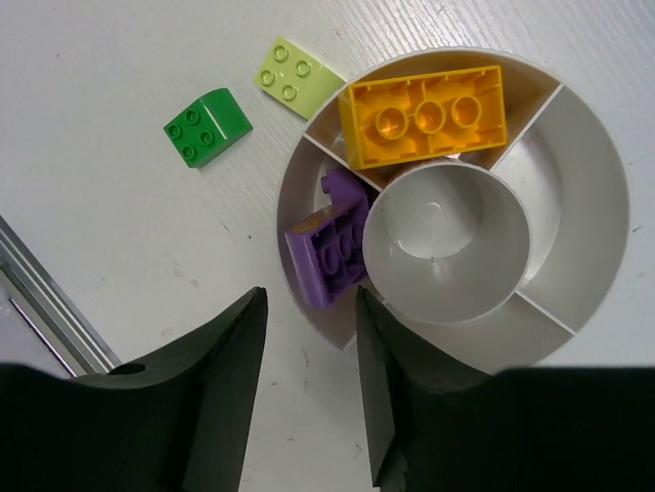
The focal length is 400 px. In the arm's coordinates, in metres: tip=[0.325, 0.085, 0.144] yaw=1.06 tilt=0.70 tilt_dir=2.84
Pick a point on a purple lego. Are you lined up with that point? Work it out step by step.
Purple lego: at (323, 243)
Spot straight below the gripper: (318, 285)
Offset right in the picture ≈ 0.000 m
Offset up in the picture ≈ 0.016 m
Picture right, in the arm's axes = (cos(yaw), sin(yaw)) = (cos(1.06), sin(1.06)) = (0.489, 0.872)
Picture up, in the arm's axes = (-sin(yaw), cos(yaw)) = (-0.872, 0.489)
Move = offset right · picture right + offset up · picture up = 0.000 · (0.489, 0.872) + 0.016 · (-0.872, 0.489) = (-0.014, 0.008) m
Target = tip + move = (0.325, 0.085) + (-0.014, 0.008) = (0.311, 0.093) m
Length of the move = √((-0.014)² + 0.008²) = 0.016 m
Lined up (within 0.02 m)? 0.016 < 0.02, so yes
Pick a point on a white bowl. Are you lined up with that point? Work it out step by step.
White bowl: at (558, 161)
Spot straight below the gripper: (318, 285)
Offset right in the picture ≈ 0.103 m
Offset up in the picture ≈ 0.051 m
Picture right, in the arm's axes = (cos(yaw), sin(yaw)) = (cos(1.06), sin(1.06)) = (0.489, 0.872)
Picture up, in the arm's axes = (-sin(yaw), cos(yaw)) = (-0.872, 0.489)
Move = offset right · picture right + offset up · picture up = 0.103 · (0.489, 0.872) + 0.051 · (-0.872, 0.489) = (0.006, 0.115) m
Target = tip + move = (0.325, 0.085) + (0.006, 0.115) = (0.331, 0.200) m
Length of the move = √(0.006² + 0.115²) = 0.115 m
Lined up (within 0.02 m)? 0.115 ≥ 0.02, so no
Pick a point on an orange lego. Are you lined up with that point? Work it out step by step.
Orange lego: at (399, 120)
Spot straight below the gripper: (318, 285)
Offset right in the picture ≈ 0.030 m
Offset up in the picture ≈ 0.065 m
Picture right, in the arm's axes = (cos(yaw), sin(yaw)) = (cos(1.06), sin(1.06)) = (0.489, 0.872)
Picture up, in the arm's axes = (-sin(yaw), cos(yaw)) = (-0.872, 0.489)
Move = offset right · picture right + offset up · picture up = 0.030 · (0.489, 0.872) + 0.065 · (-0.872, 0.489) = (-0.042, 0.058) m
Target = tip + move = (0.325, 0.085) + (-0.042, 0.058) = (0.283, 0.143) m
Length of the move = √((-0.042)² + 0.058²) = 0.072 m
Lined up (within 0.02 m)? 0.072 ≥ 0.02, so no
